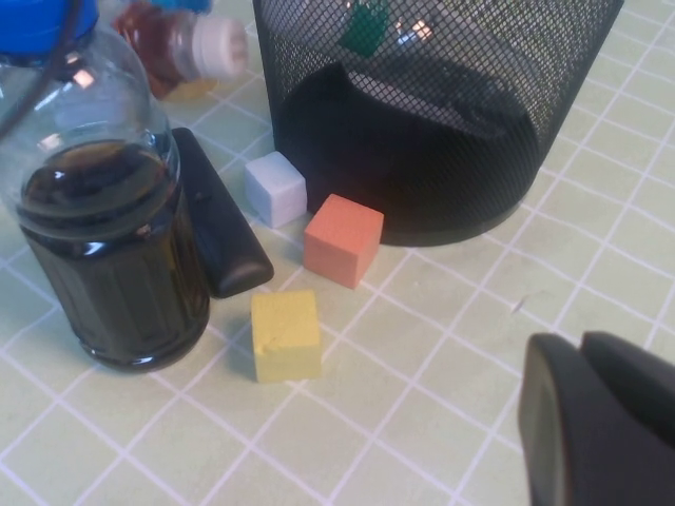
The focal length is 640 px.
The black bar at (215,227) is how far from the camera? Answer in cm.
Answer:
38 cm.
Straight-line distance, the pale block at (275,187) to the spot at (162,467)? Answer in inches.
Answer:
7 in.
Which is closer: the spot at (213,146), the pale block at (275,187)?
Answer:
The pale block at (275,187).
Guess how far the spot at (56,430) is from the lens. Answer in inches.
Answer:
13 in.
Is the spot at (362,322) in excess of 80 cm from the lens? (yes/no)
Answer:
No.
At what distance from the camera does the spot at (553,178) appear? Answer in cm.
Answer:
44 cm.
